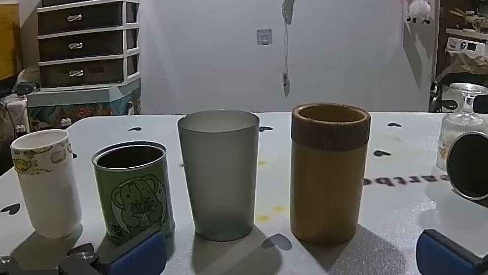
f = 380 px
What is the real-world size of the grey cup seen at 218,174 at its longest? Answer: 12.9 centimeters
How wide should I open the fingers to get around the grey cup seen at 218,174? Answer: 6.6 centimeters
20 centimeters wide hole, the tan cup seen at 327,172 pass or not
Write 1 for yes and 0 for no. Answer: 1
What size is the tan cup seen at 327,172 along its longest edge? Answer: 13.9 centimeters
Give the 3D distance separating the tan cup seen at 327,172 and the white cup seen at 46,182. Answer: 26.5 centimeters
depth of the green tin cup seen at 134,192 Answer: 32.0 centimeters
